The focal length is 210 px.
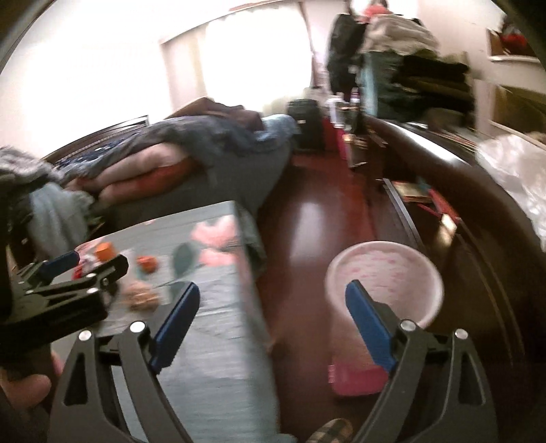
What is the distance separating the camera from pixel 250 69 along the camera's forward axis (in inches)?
95.76

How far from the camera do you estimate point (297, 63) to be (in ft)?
7.47

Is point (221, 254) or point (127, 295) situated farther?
point (221, 254)

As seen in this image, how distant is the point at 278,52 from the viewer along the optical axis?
2222 millimetres

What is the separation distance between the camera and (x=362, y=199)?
1.50 meters

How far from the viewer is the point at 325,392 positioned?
0.50 metres

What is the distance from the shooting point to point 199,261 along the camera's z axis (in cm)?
31.6

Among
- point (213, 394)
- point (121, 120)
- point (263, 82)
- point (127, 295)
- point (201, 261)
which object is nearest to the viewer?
point (213, 394)

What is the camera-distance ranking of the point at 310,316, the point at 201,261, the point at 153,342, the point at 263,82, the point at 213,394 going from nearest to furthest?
1. the point at 153,342
2. the point at 213,394
3. the point at 201,261
4. the point at 310,316
5. the point at 263,82

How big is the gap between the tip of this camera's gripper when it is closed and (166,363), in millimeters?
82

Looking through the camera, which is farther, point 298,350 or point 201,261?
point 298,350

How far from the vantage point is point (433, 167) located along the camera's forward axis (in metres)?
0.35

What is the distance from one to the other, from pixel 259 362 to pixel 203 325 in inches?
3.03

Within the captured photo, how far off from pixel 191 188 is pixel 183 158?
0.10 m

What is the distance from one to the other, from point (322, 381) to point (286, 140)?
176.5 cm

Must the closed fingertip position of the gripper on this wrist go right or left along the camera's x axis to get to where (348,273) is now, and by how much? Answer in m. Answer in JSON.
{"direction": "right", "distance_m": 0.158}

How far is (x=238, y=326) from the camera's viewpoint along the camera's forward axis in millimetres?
212

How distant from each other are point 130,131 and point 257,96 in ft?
6.19

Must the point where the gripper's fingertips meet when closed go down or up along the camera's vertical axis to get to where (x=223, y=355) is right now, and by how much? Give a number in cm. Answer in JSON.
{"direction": "down", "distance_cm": 9.6}

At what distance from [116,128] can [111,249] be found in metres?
2.66

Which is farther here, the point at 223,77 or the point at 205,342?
the point at 223,77

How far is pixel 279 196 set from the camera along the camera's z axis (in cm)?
171.7

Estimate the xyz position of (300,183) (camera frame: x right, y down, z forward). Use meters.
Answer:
(0.239, -0.388, 1.886)

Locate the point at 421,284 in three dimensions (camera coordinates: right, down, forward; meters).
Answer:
(0.298, 0.119, 0.337)

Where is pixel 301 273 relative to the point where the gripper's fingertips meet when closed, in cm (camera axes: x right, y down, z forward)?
(13.1, 19.1, 85.9)

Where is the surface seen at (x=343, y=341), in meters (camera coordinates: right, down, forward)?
(0.132, 0.221, 0.343)

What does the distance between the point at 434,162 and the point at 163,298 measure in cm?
56.1
